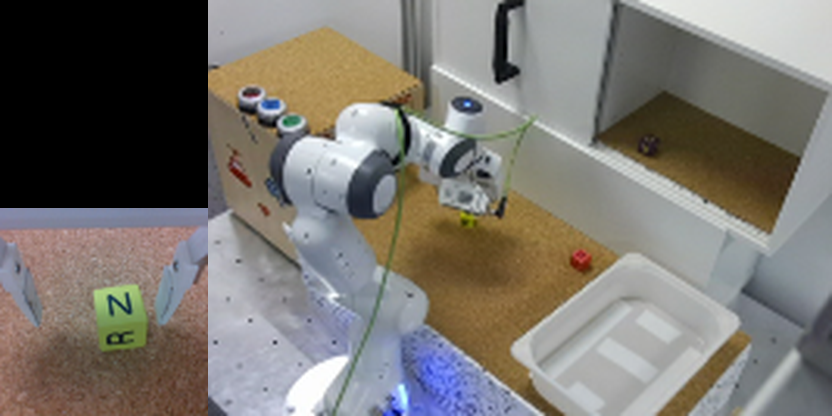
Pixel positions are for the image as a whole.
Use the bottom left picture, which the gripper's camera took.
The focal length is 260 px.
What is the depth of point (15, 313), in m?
0.222
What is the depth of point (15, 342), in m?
0.205
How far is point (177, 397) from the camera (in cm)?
17.2
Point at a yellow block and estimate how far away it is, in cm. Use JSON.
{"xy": [119, 318], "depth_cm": 17.0}
